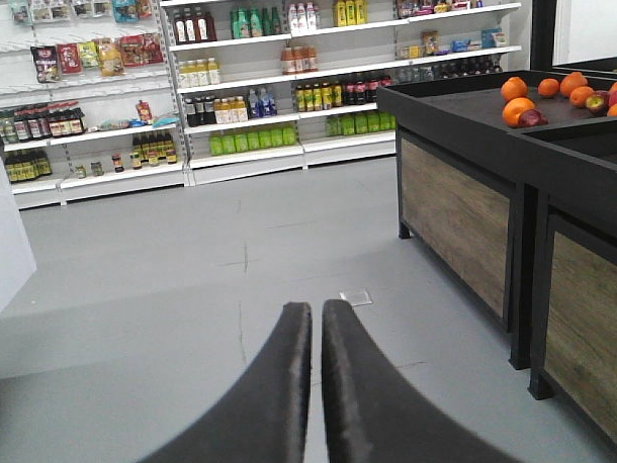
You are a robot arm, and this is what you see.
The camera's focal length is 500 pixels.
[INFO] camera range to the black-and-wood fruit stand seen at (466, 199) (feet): 6
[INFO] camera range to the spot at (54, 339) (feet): 7
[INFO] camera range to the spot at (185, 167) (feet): 13
